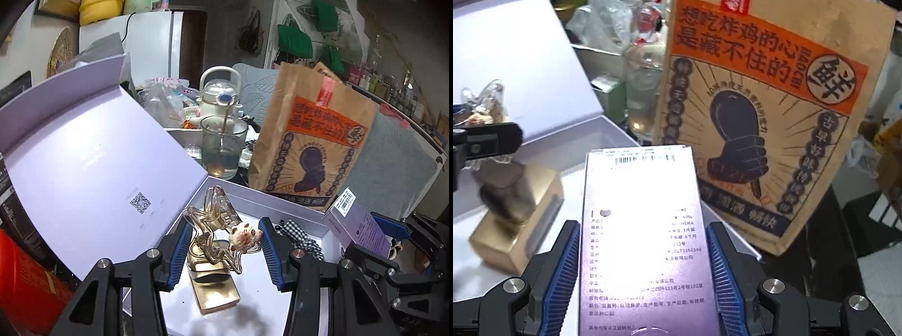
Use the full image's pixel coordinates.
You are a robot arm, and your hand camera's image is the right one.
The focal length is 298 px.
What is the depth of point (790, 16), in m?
0.153
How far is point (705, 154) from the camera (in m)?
0.245
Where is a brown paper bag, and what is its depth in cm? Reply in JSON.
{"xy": [776, 110], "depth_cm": 19.2}
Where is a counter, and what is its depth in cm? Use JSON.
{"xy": [810, 273], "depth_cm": 23.5}
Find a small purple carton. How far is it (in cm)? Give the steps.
Location: (645, 244)
Opposite edges: (580, 250), (706, 246)
Apparent size = √((706 - 580)² + (250 - 246)²) = 126 px
True size ≈ 4.8 cm
Distance from the camera = focal length × true size / apparent size = 298 × 4.8 / 126 = 11.4 cm
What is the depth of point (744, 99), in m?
0.204
